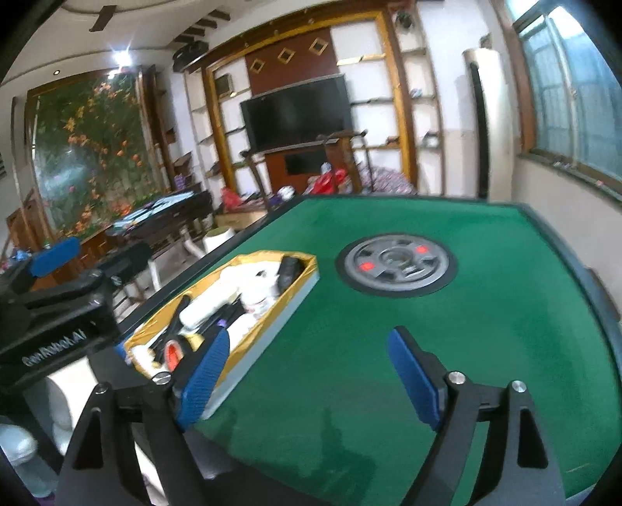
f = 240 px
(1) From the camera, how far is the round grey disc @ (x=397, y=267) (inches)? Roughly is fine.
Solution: Roughly 16 in
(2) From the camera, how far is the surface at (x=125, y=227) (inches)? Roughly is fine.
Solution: Roughly 54 in
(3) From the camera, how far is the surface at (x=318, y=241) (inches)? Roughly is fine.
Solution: Roughly 22 in
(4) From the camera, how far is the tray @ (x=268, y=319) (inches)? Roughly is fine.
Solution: Roughly 11 in
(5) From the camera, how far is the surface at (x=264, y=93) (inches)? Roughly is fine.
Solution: Roughly 83 in
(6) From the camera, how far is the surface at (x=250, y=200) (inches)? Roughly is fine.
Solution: Roughly 111 in
